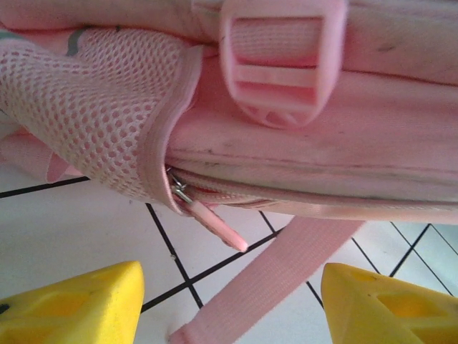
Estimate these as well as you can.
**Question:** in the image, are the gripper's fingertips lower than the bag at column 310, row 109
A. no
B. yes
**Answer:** B

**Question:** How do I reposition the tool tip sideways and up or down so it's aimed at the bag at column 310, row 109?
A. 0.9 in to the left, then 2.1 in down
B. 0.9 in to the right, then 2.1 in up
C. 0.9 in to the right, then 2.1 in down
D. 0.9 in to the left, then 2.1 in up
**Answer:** B

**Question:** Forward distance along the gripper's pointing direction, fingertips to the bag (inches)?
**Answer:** 0.5 in.

